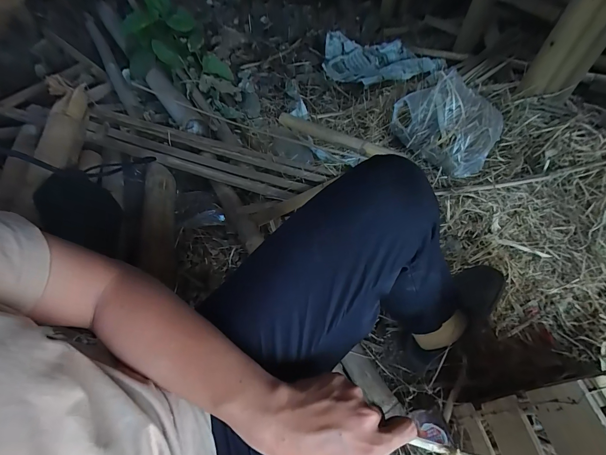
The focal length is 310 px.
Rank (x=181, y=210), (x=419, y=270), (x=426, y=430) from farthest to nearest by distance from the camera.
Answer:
(x=181, y=210) → (x=426, y=430) → (x=419, y=270)

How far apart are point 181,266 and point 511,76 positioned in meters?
1.524

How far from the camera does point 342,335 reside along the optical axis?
0.351 m

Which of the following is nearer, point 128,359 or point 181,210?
point 128,359

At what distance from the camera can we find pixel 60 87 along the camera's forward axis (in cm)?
76.3

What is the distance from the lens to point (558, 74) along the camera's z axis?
108.0cm

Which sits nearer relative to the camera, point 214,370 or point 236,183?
point 214,370

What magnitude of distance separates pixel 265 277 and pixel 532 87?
123.2cm

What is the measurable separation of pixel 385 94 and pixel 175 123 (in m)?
0.677

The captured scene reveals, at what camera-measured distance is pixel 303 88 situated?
122.7 centimetres

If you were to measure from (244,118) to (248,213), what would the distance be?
1.483 ft

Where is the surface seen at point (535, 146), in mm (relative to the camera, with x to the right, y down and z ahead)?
(722, -250, 958)

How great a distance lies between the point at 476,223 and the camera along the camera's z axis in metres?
0.816

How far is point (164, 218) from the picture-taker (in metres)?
0.761

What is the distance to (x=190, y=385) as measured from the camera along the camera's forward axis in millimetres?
302

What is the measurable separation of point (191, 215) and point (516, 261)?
86.2cm

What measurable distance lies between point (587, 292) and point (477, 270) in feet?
0.963

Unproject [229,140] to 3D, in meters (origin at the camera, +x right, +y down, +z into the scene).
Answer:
(-0.222, -0.262, 0.926)

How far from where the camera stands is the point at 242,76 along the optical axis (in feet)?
4.229

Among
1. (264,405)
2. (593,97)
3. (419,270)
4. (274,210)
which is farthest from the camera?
(593,97)

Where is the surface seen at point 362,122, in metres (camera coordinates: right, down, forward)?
(0.201, -0.358, 1.047)

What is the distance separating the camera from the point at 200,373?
30.5cm

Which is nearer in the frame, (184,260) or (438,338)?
(438,338)
